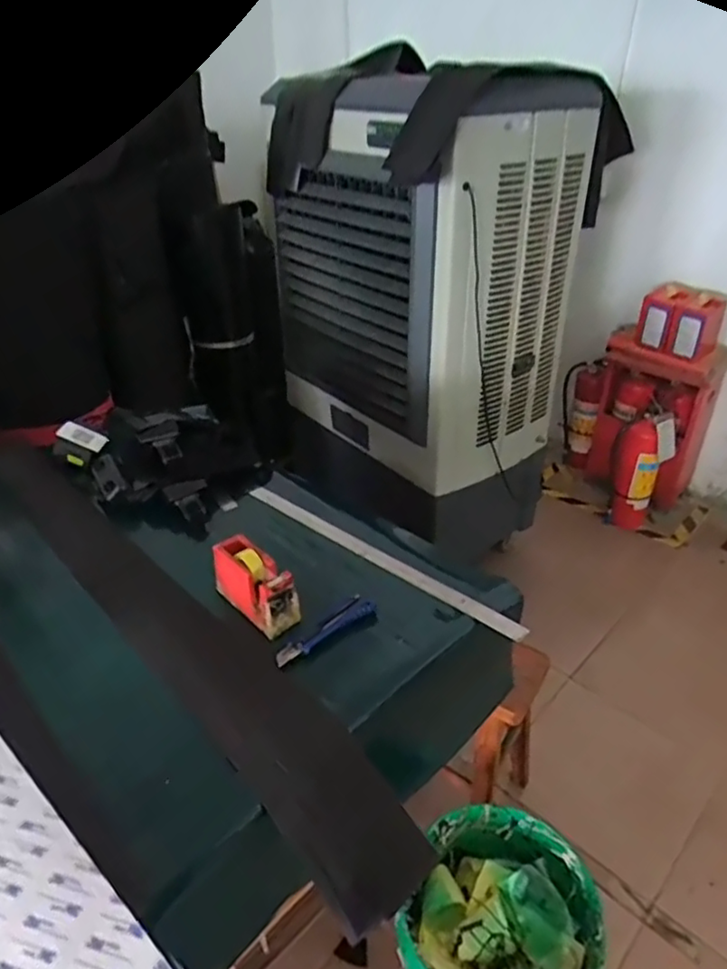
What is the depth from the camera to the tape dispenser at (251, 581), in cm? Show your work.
Edges: (214, 545), (298, 623)
Real size parallel to the image plane ≈ 15.4 cm
Apparent size = √((298 − 214)² + (623 − 545)²) = 115 px
Focal length ≈ 640 px
Distance from the camera = focal length × real size / apparent size = 640 × 15.4 / 115 = 85.7 cm
